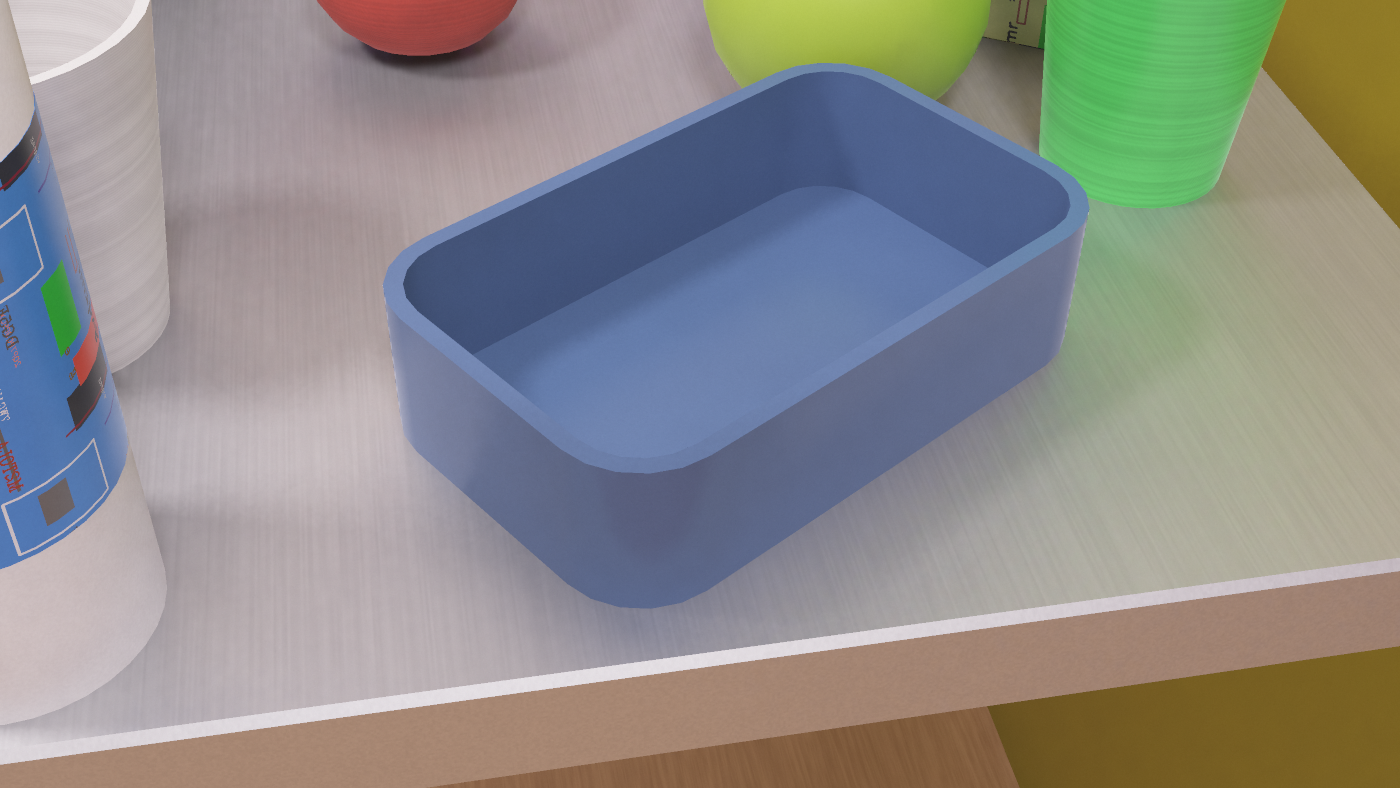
The camera is separated from the tray located at <725, 319> by 422mm.
Measured from the camera, the farther of the surface at <400, 19> and the surface at <193, 522> is the surface at <400, 19>.
By my estimate, the surface at <1047, 204> is 413mm from the camera.
Relative to the camera, the surface at <651, 341> sits at a depth of 415mm.
Between the surface at <415, 434> and the surface at <72, 369>, the more distant from the lens is the surface at <415, 434>.
From the viewpoint of this photo, the surface at <263, 188> is 467mm away.
The estimated distance from the surface at <400, 19> to the tray located at <725, 319> is 145mm.
